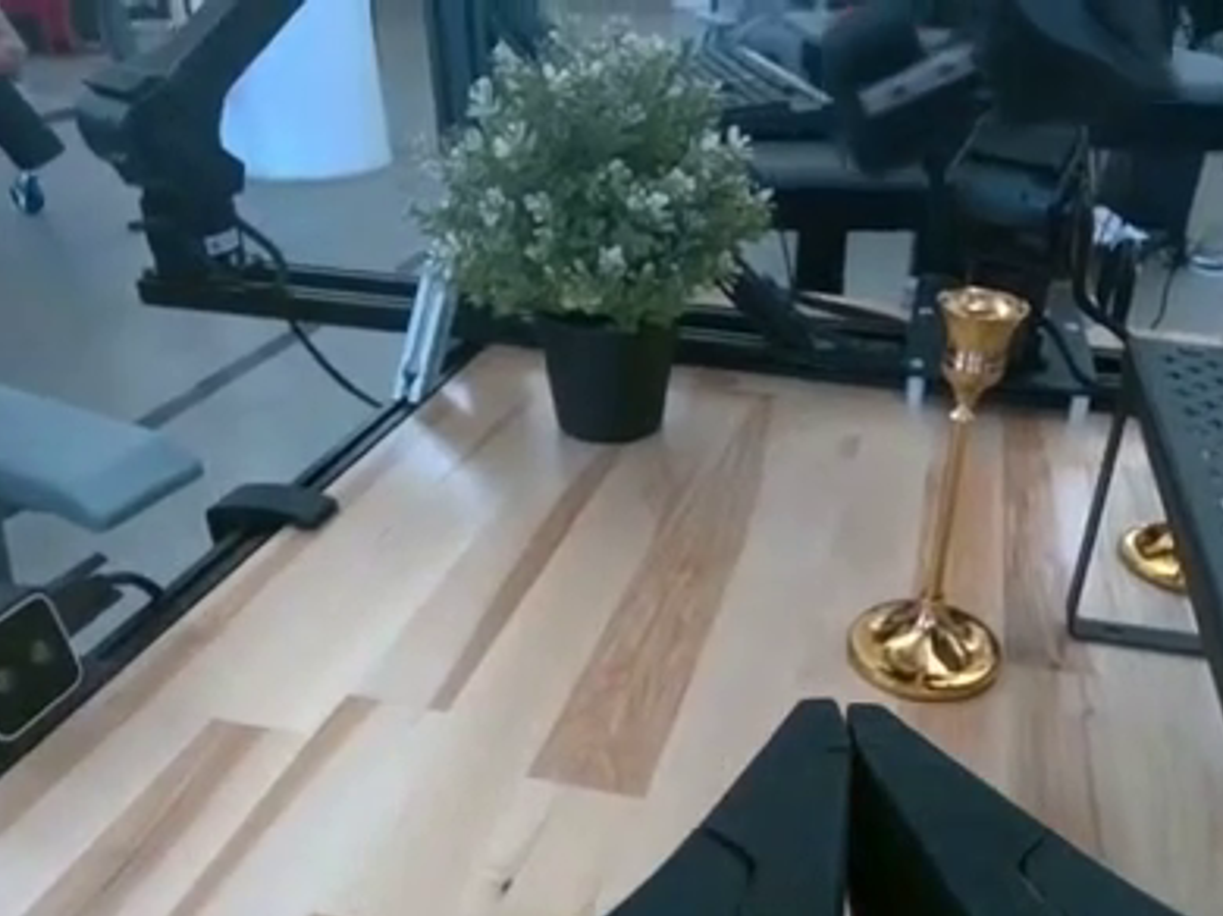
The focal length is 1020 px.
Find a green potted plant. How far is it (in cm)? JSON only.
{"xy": [597, 214], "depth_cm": 50.7}
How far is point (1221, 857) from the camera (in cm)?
37.0
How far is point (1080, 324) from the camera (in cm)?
72.4
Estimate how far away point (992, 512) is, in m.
0.569
